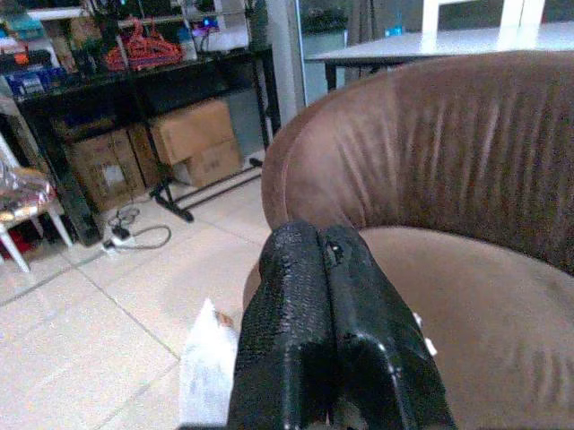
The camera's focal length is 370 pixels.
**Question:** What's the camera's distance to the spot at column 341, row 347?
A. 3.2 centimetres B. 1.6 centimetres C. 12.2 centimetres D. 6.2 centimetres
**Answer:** D

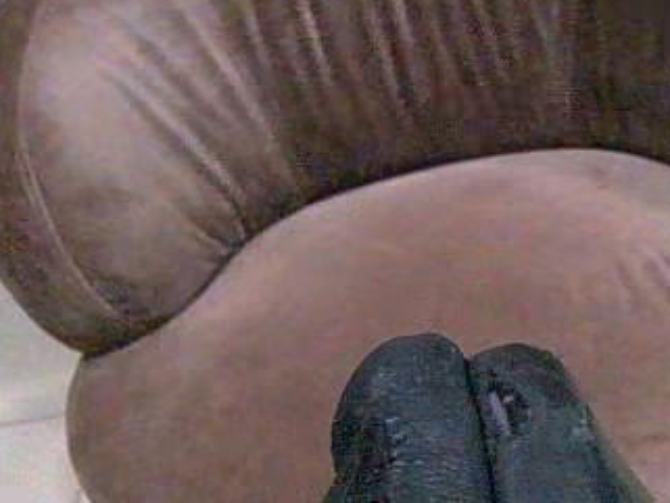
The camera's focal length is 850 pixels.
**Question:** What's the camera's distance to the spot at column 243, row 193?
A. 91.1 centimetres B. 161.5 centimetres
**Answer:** A

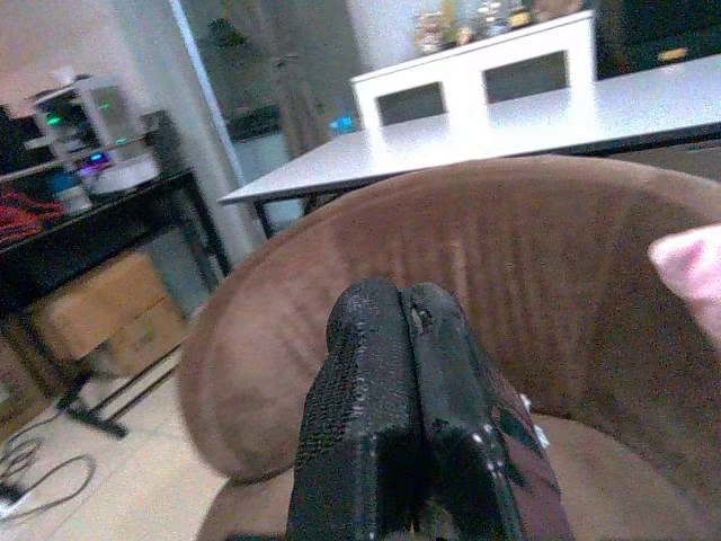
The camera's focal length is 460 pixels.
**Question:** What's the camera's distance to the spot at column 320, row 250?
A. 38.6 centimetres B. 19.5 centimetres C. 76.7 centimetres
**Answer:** C

